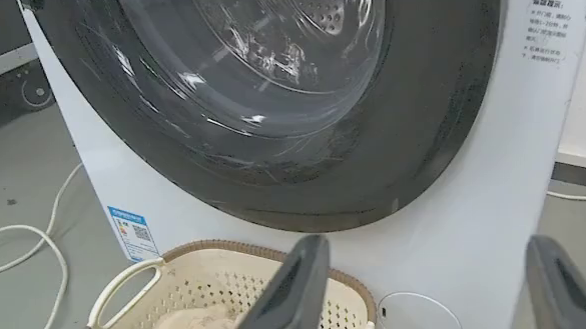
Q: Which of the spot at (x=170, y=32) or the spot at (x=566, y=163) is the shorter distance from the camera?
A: the spot at (x=170, y=32)
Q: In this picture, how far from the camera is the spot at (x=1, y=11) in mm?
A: approx. 1297 mm
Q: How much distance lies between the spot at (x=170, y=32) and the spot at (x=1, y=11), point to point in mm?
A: approx. 889 mm
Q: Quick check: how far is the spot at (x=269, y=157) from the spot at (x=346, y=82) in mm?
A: approx. 108 mm
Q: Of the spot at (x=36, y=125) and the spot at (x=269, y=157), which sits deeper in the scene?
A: the spot at (x=36, y=125)
